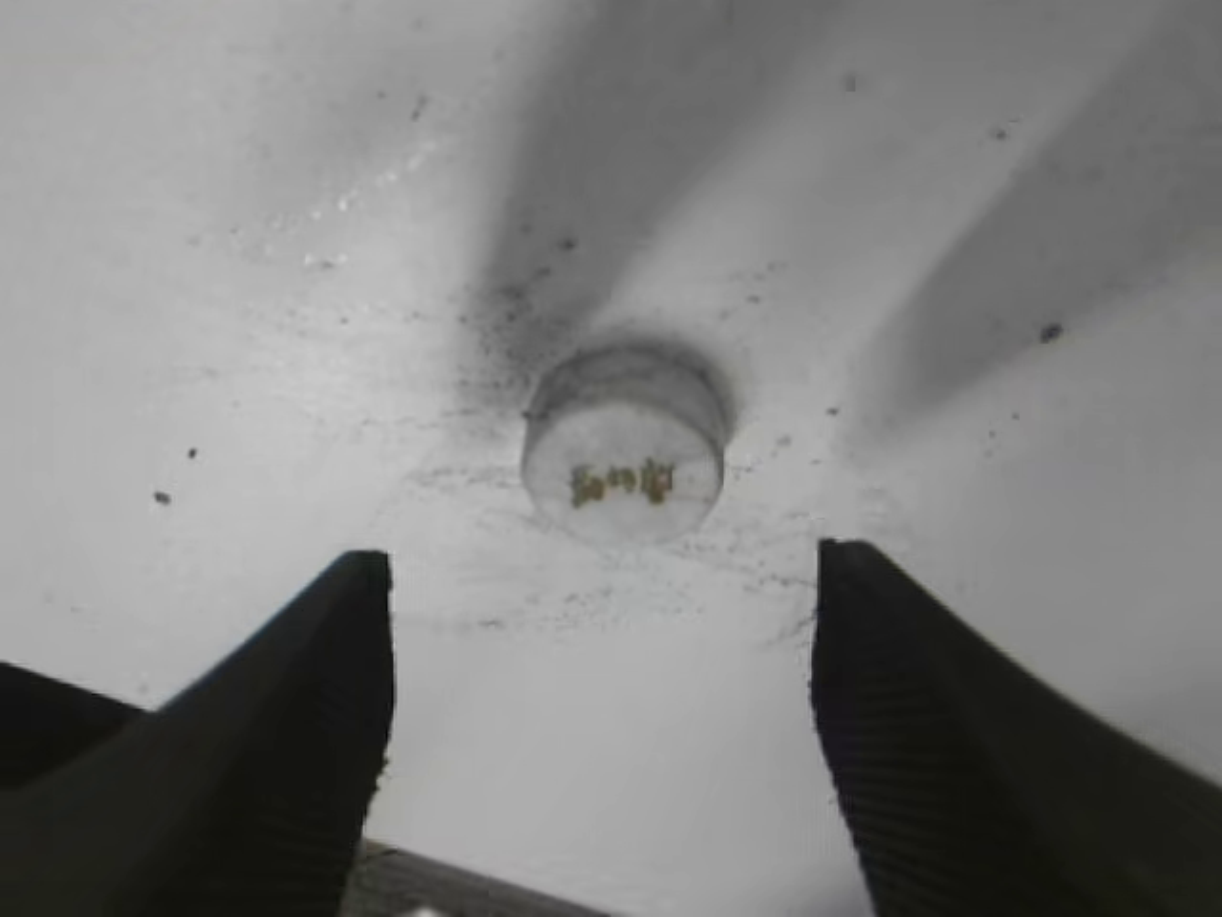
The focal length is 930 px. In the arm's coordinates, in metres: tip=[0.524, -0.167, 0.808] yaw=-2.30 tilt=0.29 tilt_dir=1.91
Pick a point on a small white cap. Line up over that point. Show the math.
Small white cap: at (627, 442)
Where the gripper would land: (623, 514)
Gap right in the picture ≈ 0.001 m
Gap up in the picture ≈ 0.014 m
Picture right, in the arm's axes = (cos(yaw), sin(yaw)) = (cos(-2.30), sin(-2.30)) = (-0.666, -0.746)
Picture up, in the arm's axes = (-sin(yaw), cos(yaw)) = (0.746, -0.666)
Move = gap right · picture right + gap up · picture up = 0.001 · (-0.666, -0.746) + 0.014 · (0.746, -0.666) = (0.010, -0.010) m
Target = tip + move = (0.524, -0.167) + (0.010, -0.010) = (0.534, -0.177) m
Distance to move = √(0.010² + (-0.010)²) = 0.014 m
Lined up already (within 0.02 m)? 0.014 < 0.02, so yes
